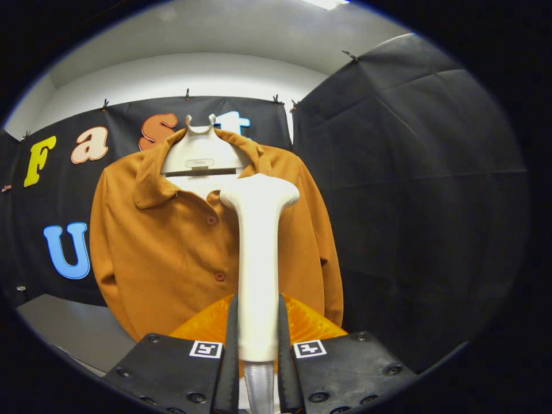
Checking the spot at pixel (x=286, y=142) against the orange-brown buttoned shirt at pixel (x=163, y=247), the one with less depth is the orange-brown buttoned shirt at pixel (x=163, y=247).
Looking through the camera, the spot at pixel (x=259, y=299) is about 0.111 m away.
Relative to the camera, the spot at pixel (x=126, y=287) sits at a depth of 0.201 m.
